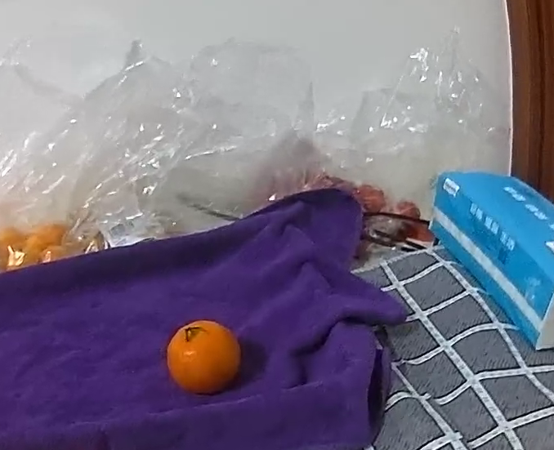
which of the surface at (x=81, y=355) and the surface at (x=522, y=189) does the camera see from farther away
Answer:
the surface at (x=522, y=189)
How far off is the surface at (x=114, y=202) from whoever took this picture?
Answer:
42.0 cm
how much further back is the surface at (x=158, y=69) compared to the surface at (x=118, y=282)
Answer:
10.5 cm
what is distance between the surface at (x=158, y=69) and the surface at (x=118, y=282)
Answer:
23.8 cm
